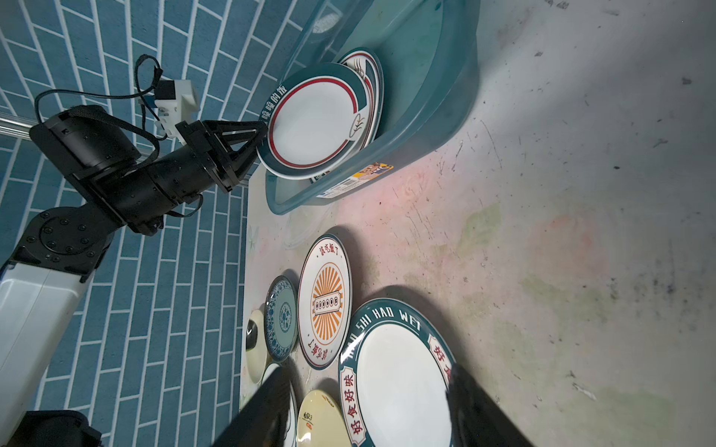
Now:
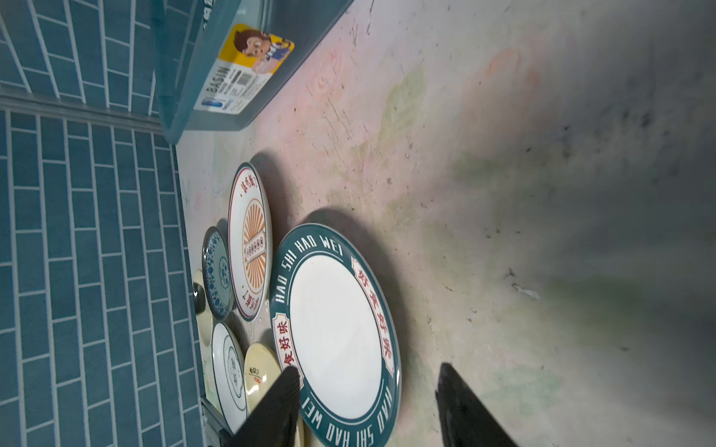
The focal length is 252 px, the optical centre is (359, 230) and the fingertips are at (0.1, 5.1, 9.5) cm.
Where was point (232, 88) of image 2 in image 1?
[338, 186]
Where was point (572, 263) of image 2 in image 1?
[622, 378]
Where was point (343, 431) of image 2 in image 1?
out of view
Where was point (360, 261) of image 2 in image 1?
[439, 340]
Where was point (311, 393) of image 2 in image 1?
[372, 446]
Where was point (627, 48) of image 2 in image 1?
[654, 240]
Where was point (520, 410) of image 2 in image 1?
out of view
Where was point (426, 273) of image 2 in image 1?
[496, 359]
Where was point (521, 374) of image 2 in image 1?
out of view
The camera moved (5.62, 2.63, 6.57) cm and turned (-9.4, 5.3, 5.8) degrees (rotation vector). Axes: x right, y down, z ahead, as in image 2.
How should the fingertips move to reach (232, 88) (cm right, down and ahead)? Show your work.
Match in image 1: (338, 186)
Lens distortion: small
With the camera's turn undone = (338, 186) rotated by (9.4, -5.3, -5.8) degrees = (306, 145)
Shift in x = 306 − 232 = 74 px
Pixels from centre = 306 − 359 = -53 px
Depth = (focal length × move right − pixels from centre × move ahead) / shift = (252 × 5.62 − (-53) × 6.57) / 74 = (1416.24 − (-348.21)) / 74 = 1764.45 / 74 = 23.8 cm
Right of the camera ≈ -12.0 cm
Down from the camera ≈ -12.5 cm
Offset = (right, down, depth) − fingertips = (-12.0, -12.5, 23.8) − (0.1, 5.1, 9.5) = (-12.1, -17.6, 14.3) cm
Is that point where the fingertips would close? no
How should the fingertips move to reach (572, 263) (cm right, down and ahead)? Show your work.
Match in image 1: (622, 378)
Lens distortion: small, but non-square pixels can throw off triangulation
Depth ≈ 10.8 cm
Right of the camera = (x − centre x) × depth / focal length = (572 − 359) × 10.8 / 252 = 9.1 cm
Down from the camera = (y − centre y) × depth / focal length = (263 − 230) × 10.8 / 252 = 1.4 cm
Offset = (right, down, depth) − fingertips = (9.1, 1.4, 10.8) − (0.1, 5.1, 9.5) = (9.0, -3.7, 1.3) cm
Is that point where the fingertips would close? no
